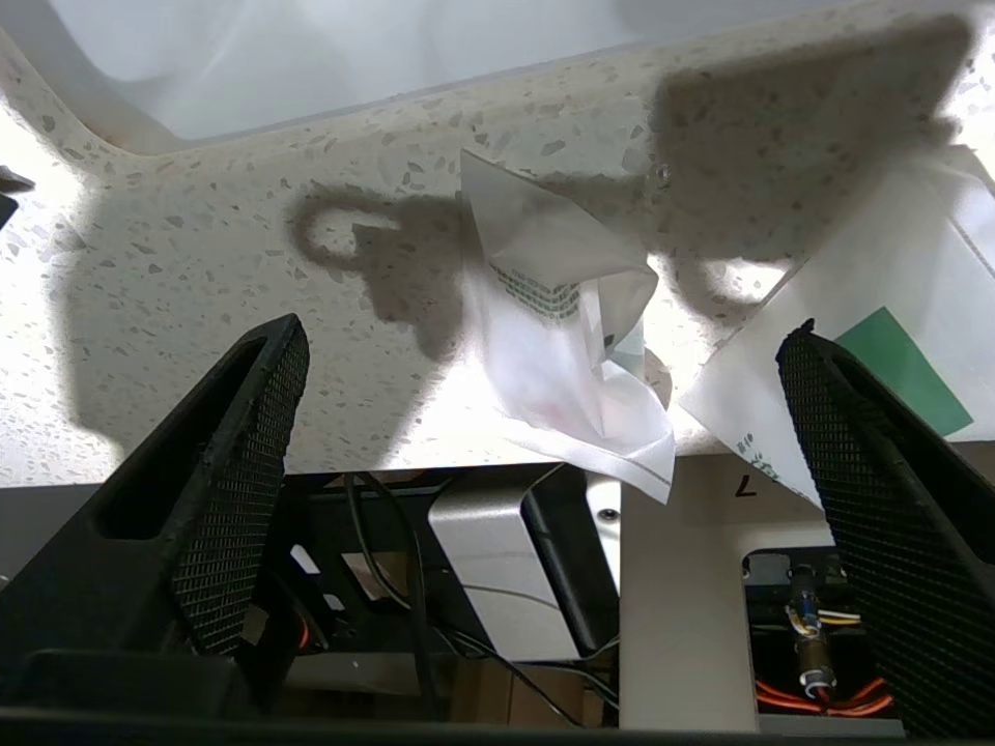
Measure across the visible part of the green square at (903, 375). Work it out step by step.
Actual size: about 2.8 cm
Opposite edges: (860, 322), (949, 433)
Size in the image = sqrt((949 - 860)^2 + (433 - 322)^2) = 142 px
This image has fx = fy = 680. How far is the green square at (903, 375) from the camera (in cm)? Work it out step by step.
Depth = focal length * actual size / size in the image = 680 * 2.8 / 142 = 13.4 cm
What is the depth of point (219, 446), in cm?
8.6
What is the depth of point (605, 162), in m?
0.142
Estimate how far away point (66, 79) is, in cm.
16.1
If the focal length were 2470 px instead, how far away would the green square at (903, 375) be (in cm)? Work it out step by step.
Depth = focal length * actual size / size in the image = 2470 * 2.8 / 142 = 48.7 cm
